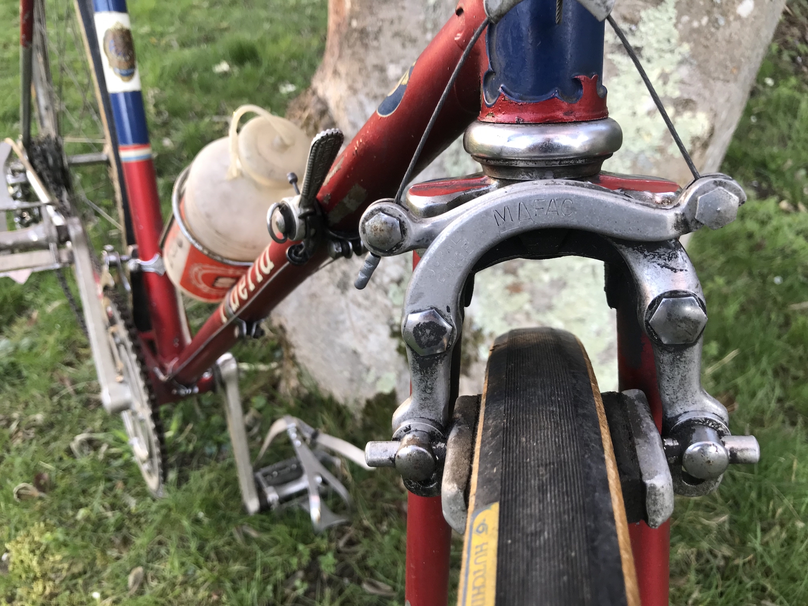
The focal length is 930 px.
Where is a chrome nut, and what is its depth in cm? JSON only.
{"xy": [678, 320], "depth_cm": 21.7}
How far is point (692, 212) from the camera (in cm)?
21.7
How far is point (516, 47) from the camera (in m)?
0.238
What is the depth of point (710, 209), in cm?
21.6
